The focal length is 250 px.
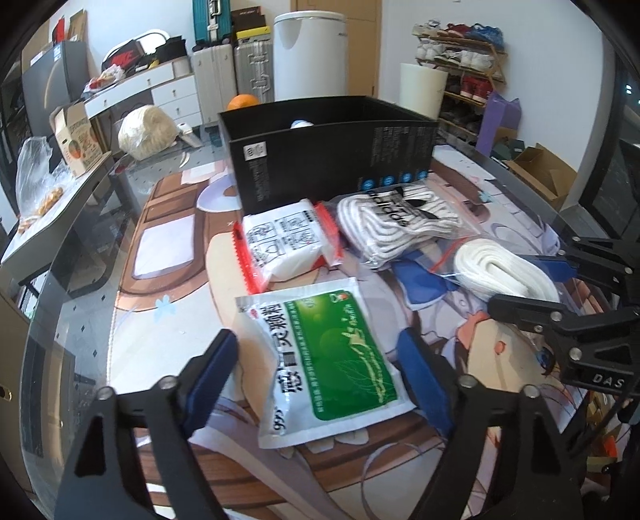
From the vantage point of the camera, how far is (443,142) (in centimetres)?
34.0

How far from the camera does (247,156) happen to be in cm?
13.3

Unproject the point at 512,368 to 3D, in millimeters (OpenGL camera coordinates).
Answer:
(114, -61, -102)

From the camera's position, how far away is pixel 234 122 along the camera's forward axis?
0.20 m

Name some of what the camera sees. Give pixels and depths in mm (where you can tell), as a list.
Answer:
- red-edged white packet (286, 244): 138 mm
- carton (76, 136)

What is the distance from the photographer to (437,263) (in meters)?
0.16

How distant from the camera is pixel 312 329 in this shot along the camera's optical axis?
0.11 metres

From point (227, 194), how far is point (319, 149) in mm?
112

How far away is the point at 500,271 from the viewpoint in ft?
0.43

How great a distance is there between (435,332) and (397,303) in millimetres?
28

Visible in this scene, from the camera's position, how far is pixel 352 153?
16.2 cm

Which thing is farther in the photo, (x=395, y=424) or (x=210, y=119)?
(x=210, y=119)

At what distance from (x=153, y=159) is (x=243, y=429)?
1.415ft

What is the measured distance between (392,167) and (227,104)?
1.84 m

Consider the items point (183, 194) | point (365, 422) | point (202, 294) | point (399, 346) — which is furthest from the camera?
point (183, 194)

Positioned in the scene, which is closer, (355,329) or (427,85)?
(355,329)

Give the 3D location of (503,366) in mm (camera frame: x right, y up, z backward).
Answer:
(108, -59, -104)

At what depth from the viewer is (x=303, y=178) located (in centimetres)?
16.1
